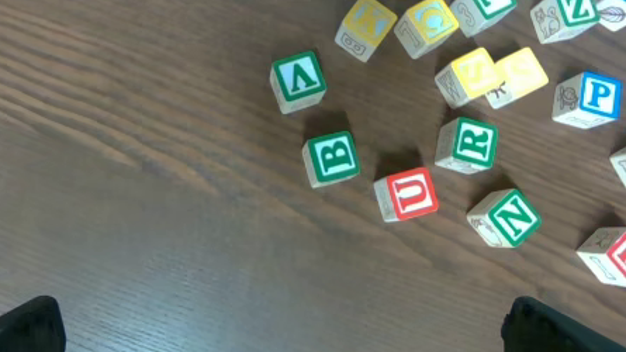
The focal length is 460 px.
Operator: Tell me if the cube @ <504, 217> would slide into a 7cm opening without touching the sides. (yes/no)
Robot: yes
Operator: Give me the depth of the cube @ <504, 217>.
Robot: approx. 30.5cm
